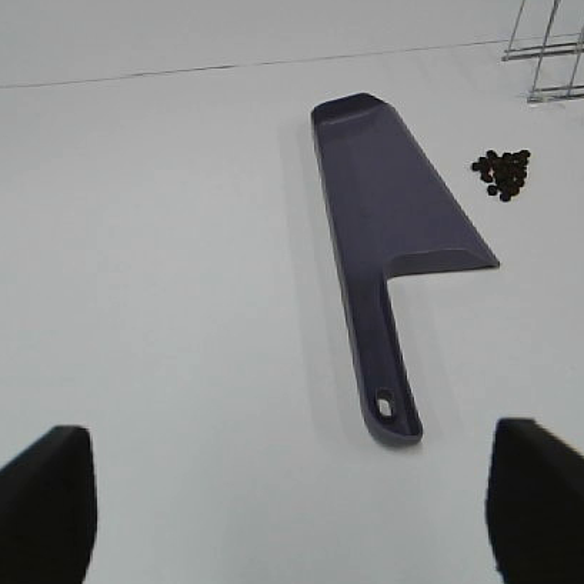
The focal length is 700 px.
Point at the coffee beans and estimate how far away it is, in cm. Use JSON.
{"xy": [503, 172], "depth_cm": 56.6}
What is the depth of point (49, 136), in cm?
61.2
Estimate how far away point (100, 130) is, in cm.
61.6
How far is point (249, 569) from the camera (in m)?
0.361
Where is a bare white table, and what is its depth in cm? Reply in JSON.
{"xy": [120, 290], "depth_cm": 49.1}
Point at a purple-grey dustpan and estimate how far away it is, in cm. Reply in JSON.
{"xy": [384, 190], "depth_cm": 55.1}
